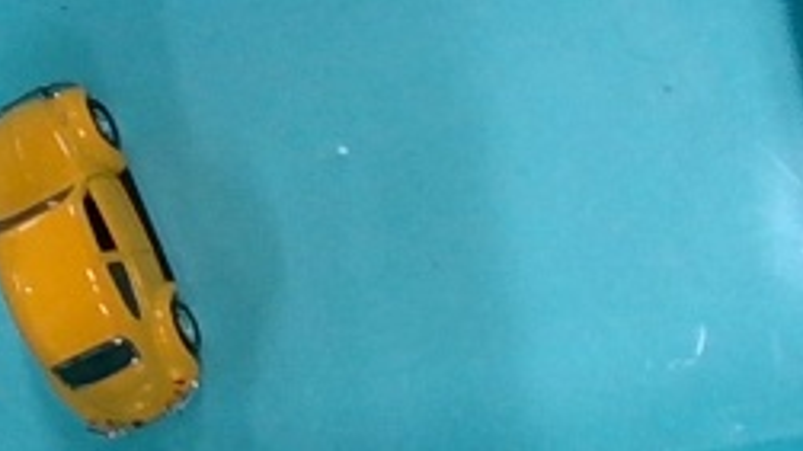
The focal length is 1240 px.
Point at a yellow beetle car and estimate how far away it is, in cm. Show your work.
Pixel: (78, 257)
Endpoints: (15, 101), (146, 424)
Apparent size = √((146 - 15)² + (424 - 101)²) = 349 px
True size ≈ 10.6 cm
Distance = focal length × true size / apparent size = 1240 × 10.6 / 349 = 37.7 cm
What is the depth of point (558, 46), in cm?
36.3
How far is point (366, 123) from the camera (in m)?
0.38
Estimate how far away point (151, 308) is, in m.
0.37
